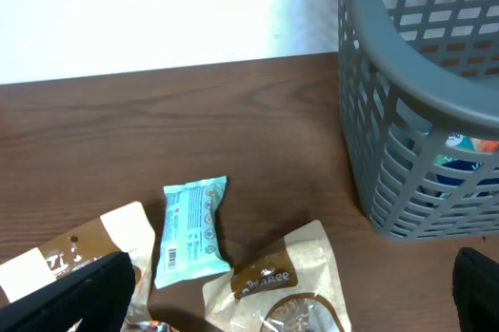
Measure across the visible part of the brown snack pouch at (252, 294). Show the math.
Actual size ≈ 14.5 cm
Edge pixels: (206, 306), (337, 274)
Size in the image = √((337 − 206)² + (306 − 274)²) = 135 px
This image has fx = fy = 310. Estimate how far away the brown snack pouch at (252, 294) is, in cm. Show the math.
Distance = focal length × actual size ÷ size in the image = 310 × 14.5 ÷ 135 = 33.3 cm
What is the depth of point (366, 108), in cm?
25.5
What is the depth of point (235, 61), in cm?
57.9
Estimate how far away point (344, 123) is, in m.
0.401
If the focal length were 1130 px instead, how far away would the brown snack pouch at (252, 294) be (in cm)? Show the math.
Distance = focal length × actual size ÷ size in the image = 1130 × 14.5 ÷ 135 = 121.4 cm
